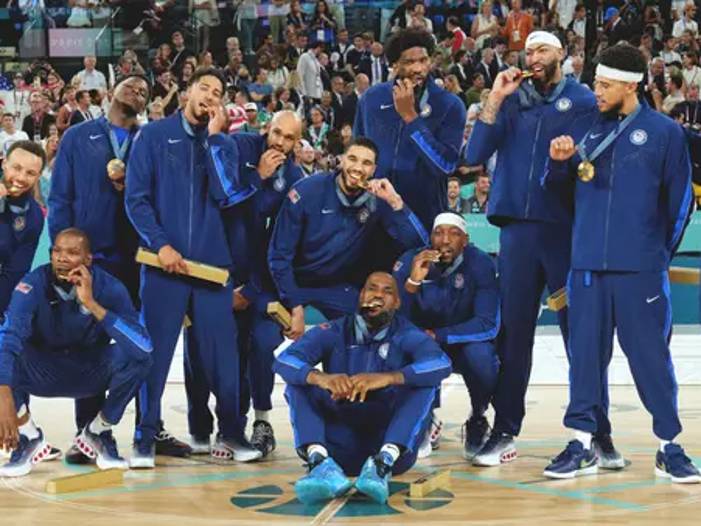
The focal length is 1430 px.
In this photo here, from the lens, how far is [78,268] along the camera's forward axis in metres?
7.18

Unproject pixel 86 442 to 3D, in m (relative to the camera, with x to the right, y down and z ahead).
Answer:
(-1.39, 0.95, 7.55)

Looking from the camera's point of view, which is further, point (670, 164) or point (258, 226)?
point (258, 226)

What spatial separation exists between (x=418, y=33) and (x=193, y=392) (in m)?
2.36

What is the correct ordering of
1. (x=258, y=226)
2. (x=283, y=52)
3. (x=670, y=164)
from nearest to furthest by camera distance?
(x=670, y=164) < (x=258, y=226) < (x=283, y=52)

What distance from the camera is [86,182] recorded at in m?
7.73

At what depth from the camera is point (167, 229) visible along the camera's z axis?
7580 mm

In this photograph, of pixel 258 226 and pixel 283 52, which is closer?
pixel 258 226

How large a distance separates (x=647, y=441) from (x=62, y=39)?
14.3 meters

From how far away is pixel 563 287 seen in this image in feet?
24.6

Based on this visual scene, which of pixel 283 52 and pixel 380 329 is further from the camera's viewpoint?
pixel 283 52

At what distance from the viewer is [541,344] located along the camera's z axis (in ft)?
39.9

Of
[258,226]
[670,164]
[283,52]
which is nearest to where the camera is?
[670,164]

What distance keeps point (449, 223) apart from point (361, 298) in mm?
943

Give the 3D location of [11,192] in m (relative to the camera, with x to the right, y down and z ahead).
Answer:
(-1.73, -0.36, 7.29)

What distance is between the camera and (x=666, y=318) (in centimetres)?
711

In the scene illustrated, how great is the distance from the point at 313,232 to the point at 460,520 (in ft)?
7.65

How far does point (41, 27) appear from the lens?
21.0 meters

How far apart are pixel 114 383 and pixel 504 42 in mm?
13402

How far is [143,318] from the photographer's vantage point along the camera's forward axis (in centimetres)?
763

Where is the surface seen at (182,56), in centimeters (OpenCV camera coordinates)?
(-234, -288, 2002)

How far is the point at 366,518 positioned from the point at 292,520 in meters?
0.32

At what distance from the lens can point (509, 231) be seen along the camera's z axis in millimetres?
7646
